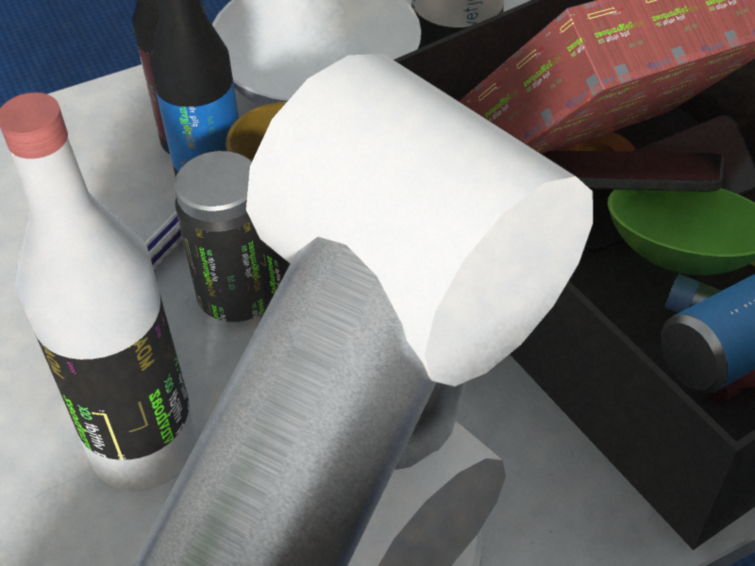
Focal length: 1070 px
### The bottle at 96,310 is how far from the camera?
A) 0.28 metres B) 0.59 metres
B

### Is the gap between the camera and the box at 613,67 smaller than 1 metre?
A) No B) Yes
B

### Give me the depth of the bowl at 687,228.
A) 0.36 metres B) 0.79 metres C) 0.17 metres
B

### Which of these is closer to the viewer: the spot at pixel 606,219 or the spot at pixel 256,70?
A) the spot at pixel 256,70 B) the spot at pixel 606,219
B

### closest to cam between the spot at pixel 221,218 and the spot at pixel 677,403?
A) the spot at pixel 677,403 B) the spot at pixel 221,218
A

